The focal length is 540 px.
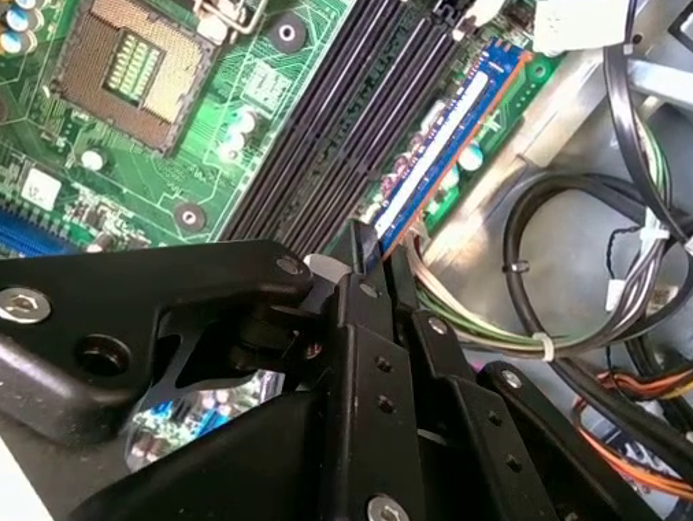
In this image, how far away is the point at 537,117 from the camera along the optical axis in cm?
19.2

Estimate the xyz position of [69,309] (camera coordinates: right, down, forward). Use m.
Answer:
(-0.037, 0.007, 0.073)

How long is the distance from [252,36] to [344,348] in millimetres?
122

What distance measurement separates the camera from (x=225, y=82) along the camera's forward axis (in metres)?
0.181

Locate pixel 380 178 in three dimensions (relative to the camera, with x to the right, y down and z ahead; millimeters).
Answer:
(12, -29, 191)

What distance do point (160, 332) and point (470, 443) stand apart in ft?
0.168

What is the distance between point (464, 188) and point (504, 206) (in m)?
0.023

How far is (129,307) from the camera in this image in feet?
0.257

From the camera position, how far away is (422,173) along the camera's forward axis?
0.589 feet

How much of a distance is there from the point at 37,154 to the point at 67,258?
0.136m

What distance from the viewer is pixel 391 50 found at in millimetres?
173

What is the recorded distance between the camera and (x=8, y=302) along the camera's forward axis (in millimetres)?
68

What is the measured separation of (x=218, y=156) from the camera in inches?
7.57

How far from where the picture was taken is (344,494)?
0.062 metres

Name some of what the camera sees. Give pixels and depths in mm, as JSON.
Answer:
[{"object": "ram", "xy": [437, 152], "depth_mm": 178}]

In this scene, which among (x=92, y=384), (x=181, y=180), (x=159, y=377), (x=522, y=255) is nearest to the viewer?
(x=92, y=384)

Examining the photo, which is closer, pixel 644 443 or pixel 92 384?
pixel 92 384
